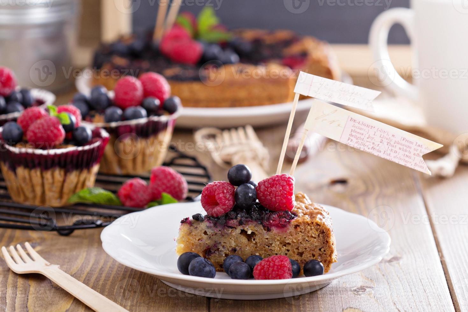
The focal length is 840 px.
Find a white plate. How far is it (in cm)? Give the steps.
Pixel: (161, 258)
Edges: (103, 246), (381, 258)
Span in the image = sqrt((381 - 103)^2 + (258 - 246)^2) = 278 px
Real span: about 17.6 cm
Depth = focal length * real span / span in the image = 840 * 17.6 / 278 = 53.2 cm
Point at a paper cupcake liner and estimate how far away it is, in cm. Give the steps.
Pixel: (137, 144)
Edges: (99, 169), (179, 113)
Span in the image = sqrt((179 - 99)^2 + (169 - 113)^2) = 98 px
Real span: about 8.0 cm
Depth = focal length * real span / span in the image = 840 * 8.0 / 98 = 68.6 cm
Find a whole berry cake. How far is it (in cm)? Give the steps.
Pixel: (217, 61)
Edges: (94, 57), (337, 67)
Span in the image = sqrt((337 - 94)^2 + (67 - 57)^2) = 243 px
Real span: about 24.7 cm
Depth = focal length * real span / span in the image = 840 * 24.7 / 243 = 85.4 cm
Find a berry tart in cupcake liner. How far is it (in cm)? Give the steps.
Pixel: (132, 122)
Edges: (132, 173), (133, 77)
Span in the image = sqrt((133 - 132)^2 + (173 - 77)^2) = 96 px
Real span: about 8.0 cm
Depth = focal length * real span / span in the image = 840 * 8.0 / 96 = 70.0 cm
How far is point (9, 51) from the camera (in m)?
0.86
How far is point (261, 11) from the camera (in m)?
1.04
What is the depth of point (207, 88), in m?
0.81
